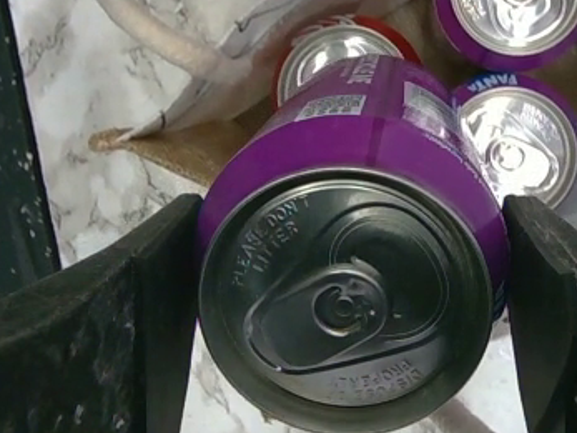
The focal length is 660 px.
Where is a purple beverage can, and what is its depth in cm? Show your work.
Location: (353, 230)
Opposite edges: (201, 319), (490, 191)
Size in the image = sqrt((490 - 201)^2 + (319 - 191)^2) = 316 px
Actual size ≈ 5.9 cm
Depth = focal length * actual size / size in the image = 660 * 5.9 / 316 = 12.3 cm
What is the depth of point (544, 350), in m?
0.110
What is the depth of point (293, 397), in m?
0.124
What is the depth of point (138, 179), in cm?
37.9
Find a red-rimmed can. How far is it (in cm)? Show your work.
Location: (341, 37)
Opposite edges: (276, 70), (398, 32)
Size in the image = sqrt((398 - 276)^2 + (70 - 32)^2) = 128 px
Actual size ≈ 5.1 cm
Depth = focal length * actual size / size in the image = 660 * 5.1 / 128 = 26.3 cm
